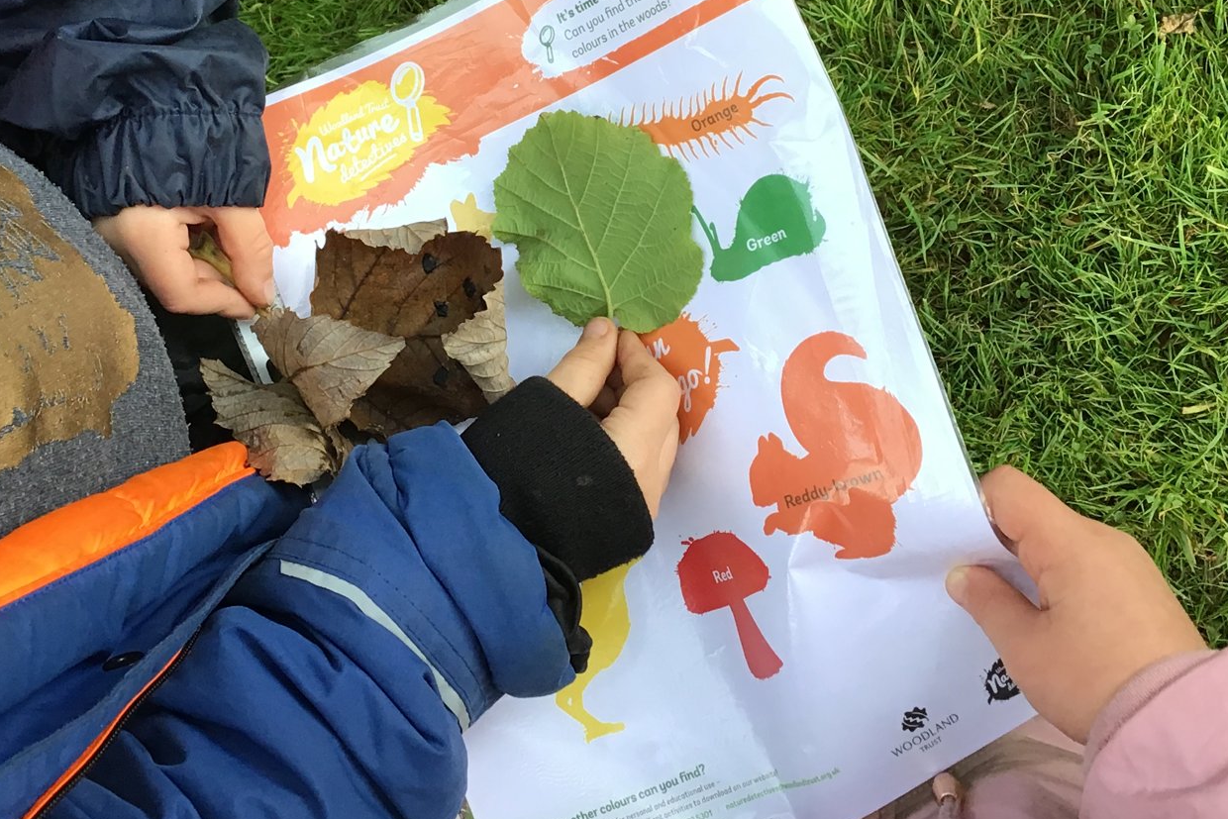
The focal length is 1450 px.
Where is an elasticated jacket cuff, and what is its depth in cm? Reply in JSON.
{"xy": [166, 161], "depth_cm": 48.3}
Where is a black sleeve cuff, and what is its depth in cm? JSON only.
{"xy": [562, 480], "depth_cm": 45.4}
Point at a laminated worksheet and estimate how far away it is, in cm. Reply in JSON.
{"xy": [768, 381], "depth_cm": 54.5}
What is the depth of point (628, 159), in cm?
55.5
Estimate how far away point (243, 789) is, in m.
0.382
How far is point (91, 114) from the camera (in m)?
0.468
